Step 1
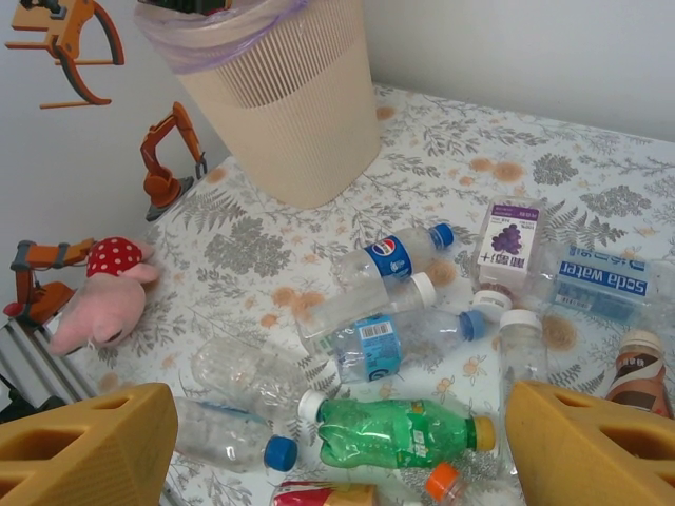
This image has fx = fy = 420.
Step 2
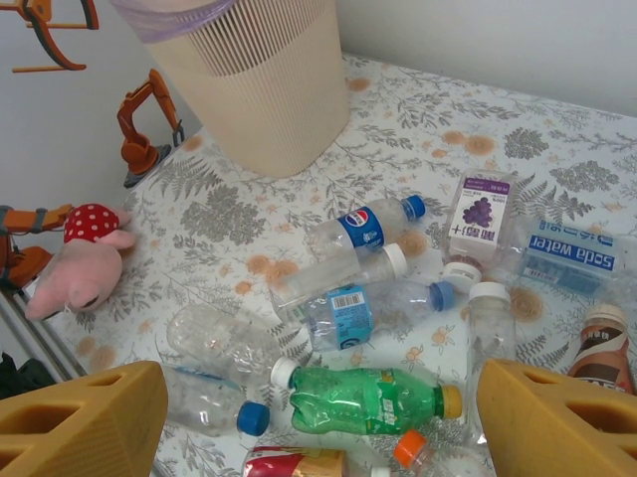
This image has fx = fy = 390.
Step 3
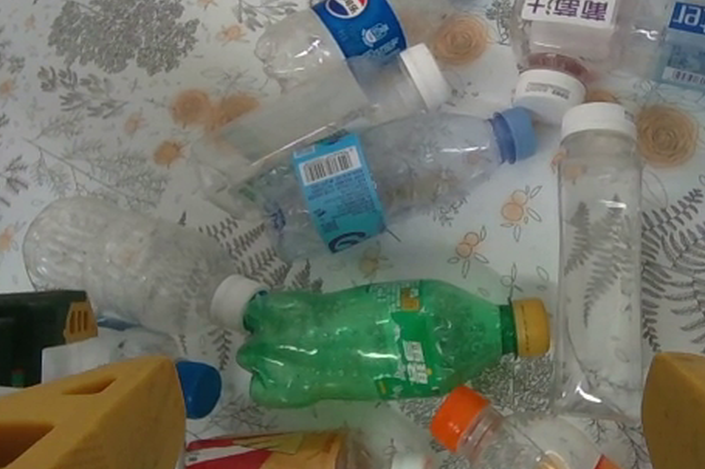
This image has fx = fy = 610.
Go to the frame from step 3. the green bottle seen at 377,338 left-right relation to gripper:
left
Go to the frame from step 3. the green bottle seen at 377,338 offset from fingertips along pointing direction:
0.166 m
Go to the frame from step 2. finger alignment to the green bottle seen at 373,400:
right by 0.049 m / down by 0.221 m
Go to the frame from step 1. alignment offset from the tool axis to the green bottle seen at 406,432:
right by 0.060 m / down by 0.236 m
